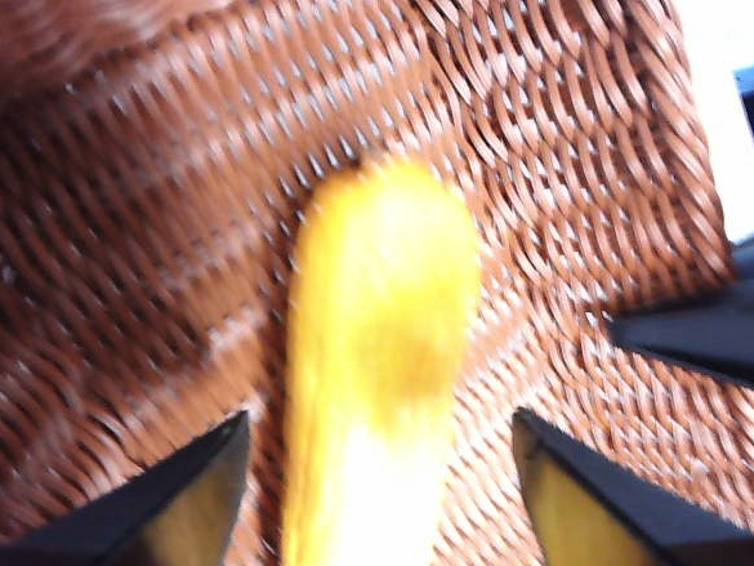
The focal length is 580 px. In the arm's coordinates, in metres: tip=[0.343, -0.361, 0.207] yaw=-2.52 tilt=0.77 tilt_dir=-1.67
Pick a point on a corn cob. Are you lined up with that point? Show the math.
Corn cob: at (373, 388)
Spot straight below the gripper: (286, 428)
Offset right in the picture ≈ 0.018 m
Offset up in the picture ≈ 0.012 m
Picture right, in the arm's axes = (cos(yaw), sin(yaw)) = (cos(-2.52), sin(-2.52)) = (-0.813, -0.582)
Picture up, in the arm's axes = (-sin(yaw), cos(yaw)) = (0.582, -0.813)
Move = offset right × picture right + offset up × picture up = 0.018 × (-0.813, -0.582) + 0.012 × (0.582, -0.813) = (-0.008, -0.020) m
New position = tip + move = (0.343, -0.361) + (-0.008, -0.020) = (0.335, -0.381) m
Length of the move = √((-0.008)² + (-0.020)²) = 0.022 m
Lined up (within 0.02 m)? 0.022 ≥ 0.02, so no
